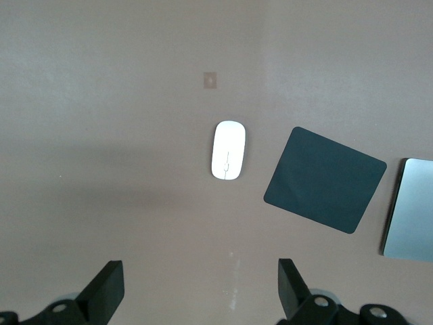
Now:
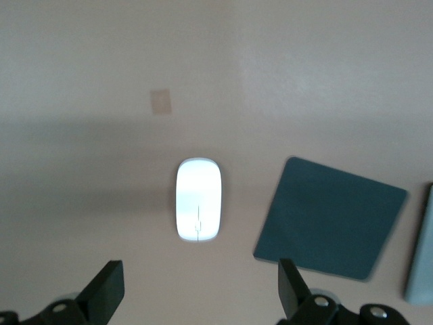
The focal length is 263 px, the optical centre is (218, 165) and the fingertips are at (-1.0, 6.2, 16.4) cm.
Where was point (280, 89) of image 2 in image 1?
[291, 78]
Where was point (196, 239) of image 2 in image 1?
[223, 178]
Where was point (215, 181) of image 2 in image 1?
[241, 137]
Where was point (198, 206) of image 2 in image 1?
[228, 152]
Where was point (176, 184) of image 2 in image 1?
[215, 136]
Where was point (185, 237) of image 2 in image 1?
[215, 175]
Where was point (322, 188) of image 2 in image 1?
[318, 153]
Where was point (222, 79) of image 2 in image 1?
[252, 67]
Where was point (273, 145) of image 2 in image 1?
[284, 117]
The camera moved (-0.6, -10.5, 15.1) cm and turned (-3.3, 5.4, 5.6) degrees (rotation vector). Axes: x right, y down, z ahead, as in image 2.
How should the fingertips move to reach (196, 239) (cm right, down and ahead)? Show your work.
Same point in image 1: (223, 178)
Lens distortion: small
Corrected for the turn = (223, 178) rotated by (3.3, -5.4, -5.6) degrees = (199, 164)
Shift in y = 164 − 239 = -75 px
Pixels from centre = 164 − 165 = -1 px
Depth = (focal length × move down − pixels from centre × move ahead) / shift = (263 × (-10.5) − (-1) × 15.1) / (-75) = (-2761.5 − (-15.1)) / (-75) = -2746.4 / (-75) = 36.6 cm
Right of the camera = (x − centre x) × depth / focal length = (196 − 218) × 36.6 / 263 = -3.1 cm
Down from the camera = (y − centre y) × depth / focal length = (239 − 165) × 36.6 / 263 = 10.3 cm
Offset = (right, down, depth) − fingertips = (-3.1, 10.3, 36.6) − (-1.0, 6.2, 16.4) = (-2.1, 4.1, 20.2) cm
Between the fingers? no
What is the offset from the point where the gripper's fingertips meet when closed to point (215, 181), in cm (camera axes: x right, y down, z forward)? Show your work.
Same point in image 1: (241, 137)
Lens distortion: small
Corrected for the turn = (241, 137) rotated by (3.3, -5.4, -5.6) degrees = (213, 121)
Shift in y = 121 − 181 = -60 px
Pixels from centre = 121 − 165 = -44 px
Depth = (focal length × move down − pixels from centre × move ahead) / shift = (263 × (-10.5) − (-44) × 15.1) / (-60) = (-2761.5 − (-664.4)) / (-60) = -2097.1 / (-60) = 35.0 cm
Right of the camera = (x − centre x) × depth / focal length = (215 − 218) × 35.0 / 263 = -0.4 cm
Down from the camera = (y − centre y) × depth / focal length = (181 − 165) × 35.0 / 263 = 2.1 cm
Offset = (right, down, depth) − fingertips = (-0.4, 2.1, 35.0) − (-1.0, 6.2, 16.4) = (0.6, -4.1, 18.6) cm
Between the fingers? no
